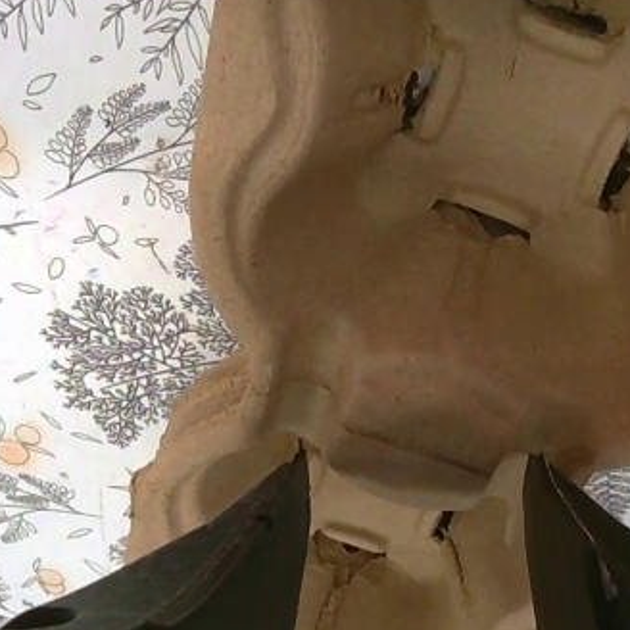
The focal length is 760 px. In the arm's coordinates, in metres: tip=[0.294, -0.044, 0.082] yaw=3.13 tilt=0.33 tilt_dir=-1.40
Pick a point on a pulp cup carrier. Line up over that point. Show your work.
Pulp cup carrier: pixel (577, 200)
Going straight down, the gripper lands at: (416, 475)
Offset right in the picture ~ 0.030 m
Offset up in the picture ~ 0.043 m
Picture right, in the arm's axes = (cos(yaw), sin(yaw)) = (cos(3.13), sin(3.13)) = (-1.000, 0.012)
Picture up, in the arm's axes = (-sin(yaw), cos(yaw)) = (-0.012, -1.000)
Move = offset right * picture right + offset up * picture up = 0.030 * (-1.000, 0.012) + 0.043 * (-0.012, -1.000) = (-0.031, -0.043) m
New position = tip + move = (0.294, -0.044) + (-0.031, -0.043) = (0.263, -0.087) m
Length of the move = sqrt((-0.031)**2 + (-0.043)**2) = 0.053 m
Already lined up (within 0.02 m)? 0.053 >= 0.02, so no
